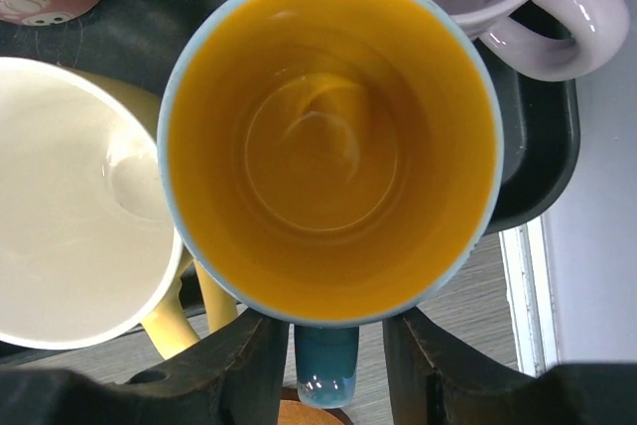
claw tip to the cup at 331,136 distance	2.1 inches.
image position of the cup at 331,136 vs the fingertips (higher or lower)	Higher.
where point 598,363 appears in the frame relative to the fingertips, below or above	Below.
